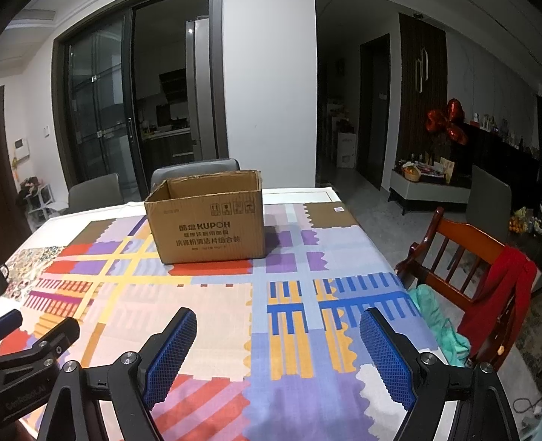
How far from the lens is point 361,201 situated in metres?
2.52

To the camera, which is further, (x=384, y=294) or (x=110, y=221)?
(x=110, y=221)

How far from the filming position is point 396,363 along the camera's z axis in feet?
0.21

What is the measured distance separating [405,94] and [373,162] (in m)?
1.18

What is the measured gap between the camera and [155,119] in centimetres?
341.3

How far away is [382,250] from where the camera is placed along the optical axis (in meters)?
1.68

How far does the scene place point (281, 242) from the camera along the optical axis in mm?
543

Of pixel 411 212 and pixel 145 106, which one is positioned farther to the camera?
pixel 145 106

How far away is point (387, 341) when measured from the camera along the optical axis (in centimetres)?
7.7

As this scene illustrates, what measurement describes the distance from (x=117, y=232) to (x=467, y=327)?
1.07m

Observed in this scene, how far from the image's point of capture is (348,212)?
66.5 cm

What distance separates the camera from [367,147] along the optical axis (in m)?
3.18

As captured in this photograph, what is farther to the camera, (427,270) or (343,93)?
(343,93)

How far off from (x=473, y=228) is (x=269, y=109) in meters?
1.33

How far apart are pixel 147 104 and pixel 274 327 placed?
4227mm

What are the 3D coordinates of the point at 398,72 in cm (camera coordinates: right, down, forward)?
(136.1, -166.9, 188.8)

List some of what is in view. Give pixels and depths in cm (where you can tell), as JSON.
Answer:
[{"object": "red garment", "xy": [501, 286]}, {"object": "wooden chair", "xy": [459, 256], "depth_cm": 47.9}]

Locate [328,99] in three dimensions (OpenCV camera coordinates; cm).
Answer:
(99.2, -217.6, 367.6)
